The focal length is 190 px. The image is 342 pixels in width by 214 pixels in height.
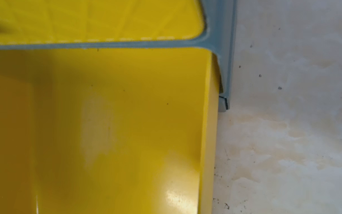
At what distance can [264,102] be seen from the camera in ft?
0.638

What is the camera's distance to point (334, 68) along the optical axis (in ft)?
0.582

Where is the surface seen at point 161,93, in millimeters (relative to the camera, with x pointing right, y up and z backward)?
(-7, 10, -149)

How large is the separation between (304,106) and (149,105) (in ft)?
0.507

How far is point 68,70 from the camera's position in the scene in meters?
0.173

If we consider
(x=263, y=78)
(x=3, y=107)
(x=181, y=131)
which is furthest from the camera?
(x=263, y=78)

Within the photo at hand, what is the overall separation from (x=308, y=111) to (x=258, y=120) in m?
0.048

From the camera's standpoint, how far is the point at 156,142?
0.153 m

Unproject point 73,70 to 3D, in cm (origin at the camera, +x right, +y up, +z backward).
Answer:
(-8.3, 2.9, -17.1)

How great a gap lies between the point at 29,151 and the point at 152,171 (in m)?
0.120

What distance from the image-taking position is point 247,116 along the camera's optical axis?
19.8cm

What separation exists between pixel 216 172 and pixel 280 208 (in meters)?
0.070

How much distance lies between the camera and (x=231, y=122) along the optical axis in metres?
0.203

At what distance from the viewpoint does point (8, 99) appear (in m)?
0.171

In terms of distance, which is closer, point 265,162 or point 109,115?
point 109,115

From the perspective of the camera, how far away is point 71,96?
0.173 meters

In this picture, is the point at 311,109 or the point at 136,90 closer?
the point at 136,90
